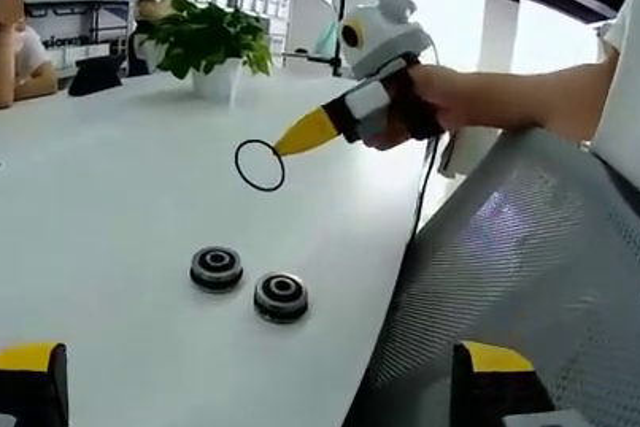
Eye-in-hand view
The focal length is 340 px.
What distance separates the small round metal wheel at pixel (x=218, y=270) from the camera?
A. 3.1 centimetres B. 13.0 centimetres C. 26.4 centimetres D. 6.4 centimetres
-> C
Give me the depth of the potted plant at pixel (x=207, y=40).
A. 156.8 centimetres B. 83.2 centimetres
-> B
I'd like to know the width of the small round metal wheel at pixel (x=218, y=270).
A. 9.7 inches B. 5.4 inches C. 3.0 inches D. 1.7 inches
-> D
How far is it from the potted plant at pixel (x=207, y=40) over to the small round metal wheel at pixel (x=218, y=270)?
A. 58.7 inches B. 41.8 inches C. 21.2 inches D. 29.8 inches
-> D
